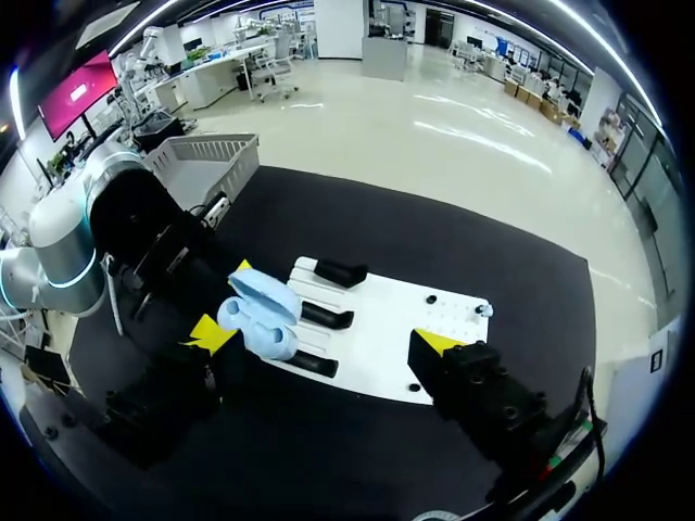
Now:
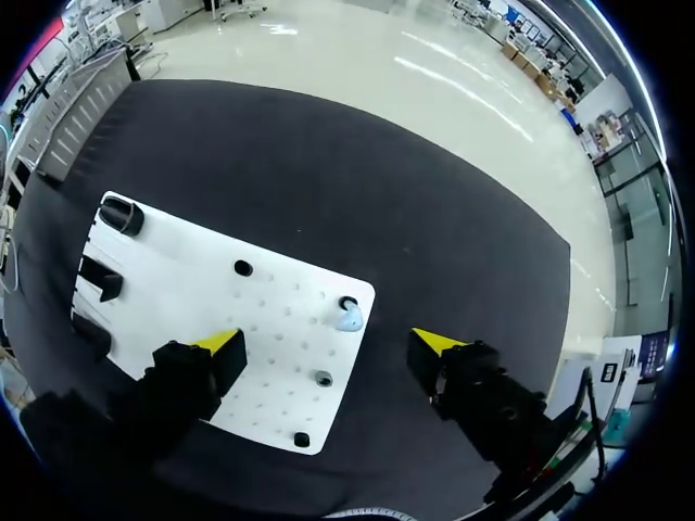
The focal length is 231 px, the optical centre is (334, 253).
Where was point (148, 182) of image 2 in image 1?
[341, 253]
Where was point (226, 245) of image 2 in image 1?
[418, 289]
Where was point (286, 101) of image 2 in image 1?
[415, 203]
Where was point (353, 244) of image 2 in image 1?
[474, 283]
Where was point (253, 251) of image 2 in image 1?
[433, 291]
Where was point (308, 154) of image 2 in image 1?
[441, 238]
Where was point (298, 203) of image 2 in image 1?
[445, 265]
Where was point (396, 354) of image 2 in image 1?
[503, 336]
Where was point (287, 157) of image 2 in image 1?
[431, 240]
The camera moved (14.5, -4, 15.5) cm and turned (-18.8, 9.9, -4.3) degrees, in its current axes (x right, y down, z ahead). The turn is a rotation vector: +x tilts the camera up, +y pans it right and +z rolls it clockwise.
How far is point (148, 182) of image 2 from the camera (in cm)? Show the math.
Match in image 1: (341, 253)
Lens distortion: too large to triangulate
Estimated depth: about 16.7 cm
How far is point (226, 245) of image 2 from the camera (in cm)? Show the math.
Match in image 1: (418, 289)
Lens distortion: too large to triangulate
Estimated depth: about 16.5 cm
